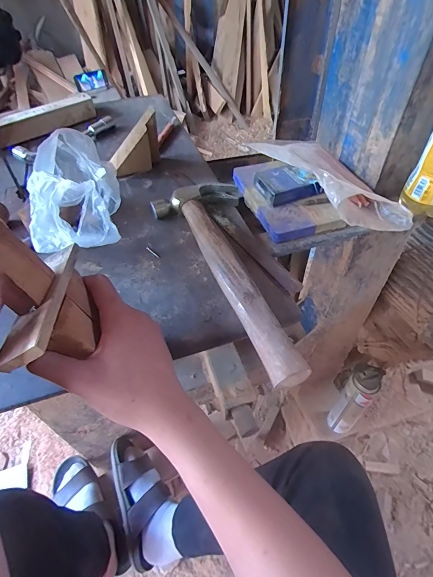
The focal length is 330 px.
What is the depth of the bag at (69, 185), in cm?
42.5
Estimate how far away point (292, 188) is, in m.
0.476
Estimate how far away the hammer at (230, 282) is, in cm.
40.0
